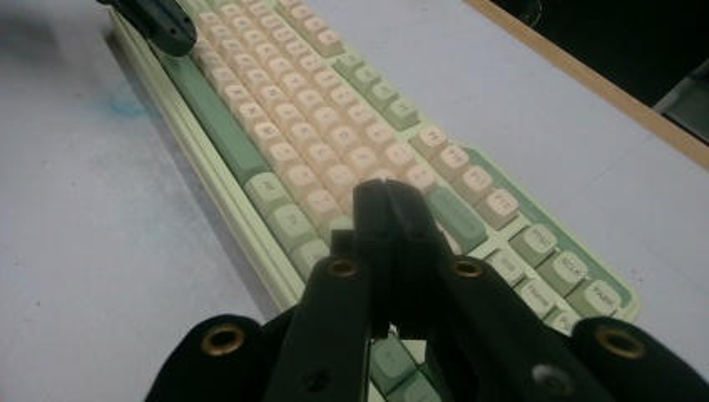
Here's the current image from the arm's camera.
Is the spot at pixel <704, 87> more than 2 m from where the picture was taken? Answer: No
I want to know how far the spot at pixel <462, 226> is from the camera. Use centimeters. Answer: 18.7 cm from the camera.
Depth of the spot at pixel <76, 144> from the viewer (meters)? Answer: Its depth is about 0.212 m.
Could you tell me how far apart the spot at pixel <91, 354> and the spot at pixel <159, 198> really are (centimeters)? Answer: Looks like 8.3 cm.
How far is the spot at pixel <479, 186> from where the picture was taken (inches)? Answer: 7.9 in, roughly.
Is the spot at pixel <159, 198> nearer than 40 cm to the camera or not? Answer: Yes
